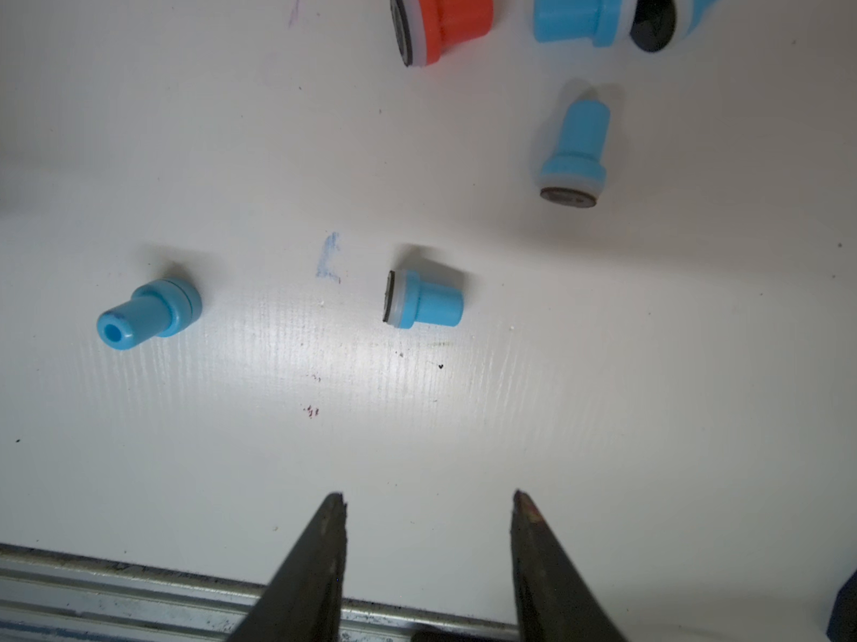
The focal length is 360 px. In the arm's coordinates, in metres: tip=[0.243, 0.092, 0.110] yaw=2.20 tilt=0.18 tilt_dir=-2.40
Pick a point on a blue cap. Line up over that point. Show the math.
Blue cap: pixel (572, 178)
Going straight down, the gripper lands at: (433, 356)
Offset right in the picture ≈ 0.053 m
Offset up in the picture ≈ 0.083 m
Picture right, in the arm's axes = (cos(yaw), sin(yaw)) = (cos(2.20), sin(2.20)) = (-0.589, 0.808)
Picture up, in the arm's axes = (-sin(yaw), cos(yaw)) = (-0.808, -0.589)
Move = offset right × picture right + offset up × picture up = 0.053 × (-0.589, 0.808) + 0.083 × (-0.808, -0.589) = (-0.098, -0.006) m
Goal = tip + move = (0.243, 0.092) + (-0.098, -0.006) = (0.145, 0.086) m
Distance to move = √((-0.098)² + (-0.006)²) = 0.098 m
Lined up before the move (within 0.02 m)? 0.098 ≥ 0.02, so no
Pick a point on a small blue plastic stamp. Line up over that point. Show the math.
Small blue plastic stamp: pixel (163, 309)
Going straight down, the gripper lands at: (433, 356)
Offset right in the picture ≈ -0.129 m
Offset up in the picture ≈ 0.028 m
Picture right, in the arm's axes = (cos(yaw), sin(yaw)) = (cos(2.20), sin(2.20)) = (-0.589, 0.808)
Picture up, in the arm's axes = (-sin(yaw), cos(yaw)) = (-0.808, -0.589)
Move = offset right × picture right + offset up × picture up = -0.129 × (-0.589, 0.808) + 0.028 × (-0.808, -0.589) = (0.053, -0.121) m
Goal = tip + move = (0.243, 0.092) + (0.053, -0.121) = (0.296, -0.029) m
Distance to move = √(0.053² + (-0.121)²) = 0.132 m
Lined up before the move (within 0.02 m)? 0.132 ≥ 0.02, so no
